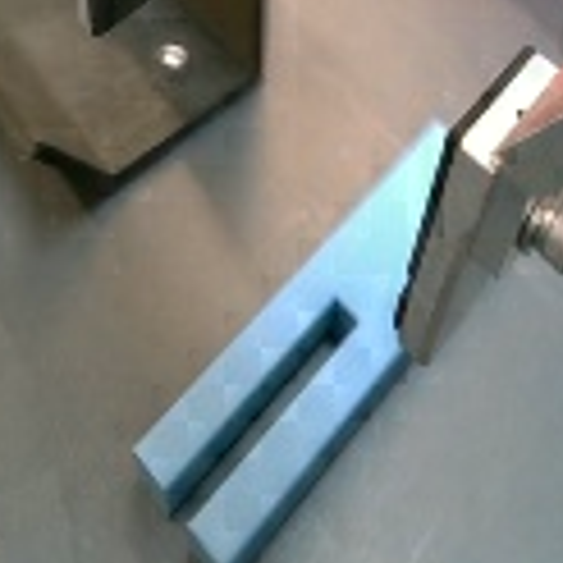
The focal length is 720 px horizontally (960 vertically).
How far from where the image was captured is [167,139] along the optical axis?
11.06 inches

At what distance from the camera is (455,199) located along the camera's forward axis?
0.111 meters

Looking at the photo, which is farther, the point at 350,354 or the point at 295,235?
the point at 295,235

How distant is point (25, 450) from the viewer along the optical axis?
0.731 feet

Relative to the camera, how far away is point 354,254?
248mm

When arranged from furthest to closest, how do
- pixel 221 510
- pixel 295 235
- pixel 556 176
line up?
1. pixel 295 235
2. pixel 221 510
3. pixel 556 176

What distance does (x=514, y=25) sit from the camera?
1.101 ft

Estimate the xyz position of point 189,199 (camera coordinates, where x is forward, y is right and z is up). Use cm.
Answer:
(27.5, -3.6, 2.4)

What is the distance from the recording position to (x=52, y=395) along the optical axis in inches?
9.15

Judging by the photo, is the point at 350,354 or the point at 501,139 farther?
the point at 350,354

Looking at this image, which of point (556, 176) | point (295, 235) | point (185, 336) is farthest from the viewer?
point (295, 235)

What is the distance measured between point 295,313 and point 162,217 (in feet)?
0.216

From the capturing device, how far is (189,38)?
307mm

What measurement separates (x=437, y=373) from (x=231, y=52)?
0.438ft

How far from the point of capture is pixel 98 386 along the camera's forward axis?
235 millimetres

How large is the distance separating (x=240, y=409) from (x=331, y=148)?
0.346ft

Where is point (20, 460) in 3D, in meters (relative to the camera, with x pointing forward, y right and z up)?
(0.221, -0.083, -0.043)

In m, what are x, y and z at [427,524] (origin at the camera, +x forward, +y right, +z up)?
(0.223, 0.044, -0.055)

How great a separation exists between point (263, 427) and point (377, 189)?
0.078 metres

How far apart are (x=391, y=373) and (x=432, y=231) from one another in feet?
0.389

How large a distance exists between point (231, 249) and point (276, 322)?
0.134 ft

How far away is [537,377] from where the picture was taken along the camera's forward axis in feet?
0.818

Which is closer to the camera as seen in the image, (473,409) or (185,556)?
(185,556)
